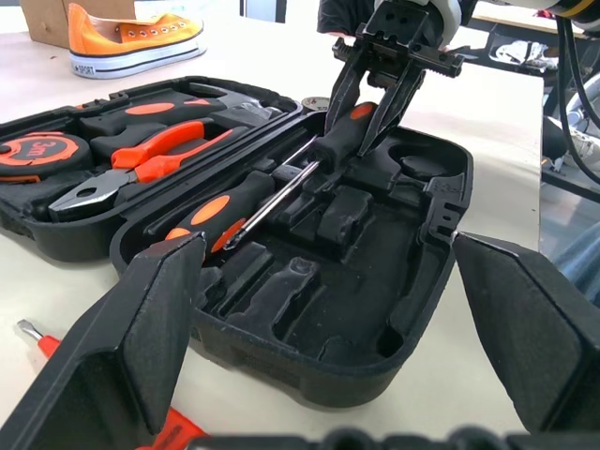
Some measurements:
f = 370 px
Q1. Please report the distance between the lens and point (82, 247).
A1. Point (82, 247) sits about 18.1 centimeters away.

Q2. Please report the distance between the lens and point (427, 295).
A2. Point (427, 295) sits about 16.2 centimeters away.

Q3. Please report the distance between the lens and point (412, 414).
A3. Point (412, 414) sits about 14.0 centimeters away.

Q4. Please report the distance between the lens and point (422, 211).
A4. Point (422, 211) sits about 23.6 centimeters away.

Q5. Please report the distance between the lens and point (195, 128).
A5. Point (195, 128) sits about 27.1 centimeters away.

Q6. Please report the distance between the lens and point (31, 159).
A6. Point (31, 159) sits about 21.4 centimeters away.

